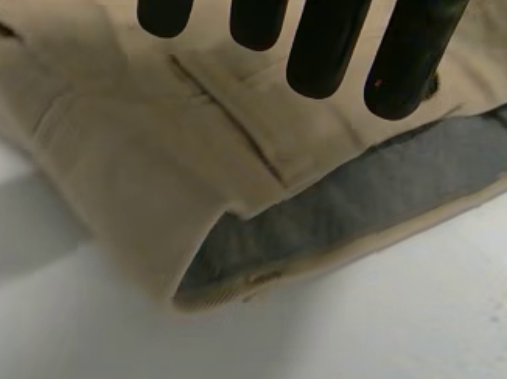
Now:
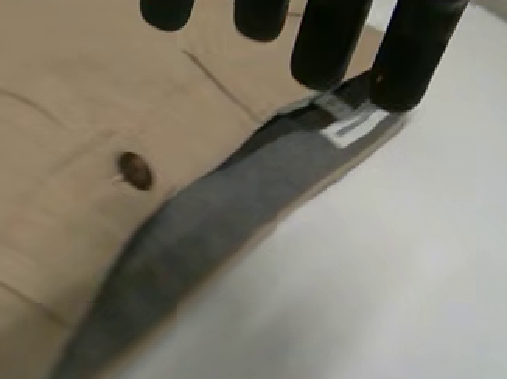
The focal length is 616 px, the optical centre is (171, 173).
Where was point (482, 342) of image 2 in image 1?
out of view
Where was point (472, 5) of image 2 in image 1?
out of view
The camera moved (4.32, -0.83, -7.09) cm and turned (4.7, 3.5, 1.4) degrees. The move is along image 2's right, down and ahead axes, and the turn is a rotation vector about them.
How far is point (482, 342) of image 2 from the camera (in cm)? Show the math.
Match in image 1: out of view, so can't triangulate
Depth ~ 30.6 cm
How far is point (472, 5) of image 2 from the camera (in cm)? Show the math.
Match in image 1: out of view, so can't triangulate
Depth ~ 64.8 cm
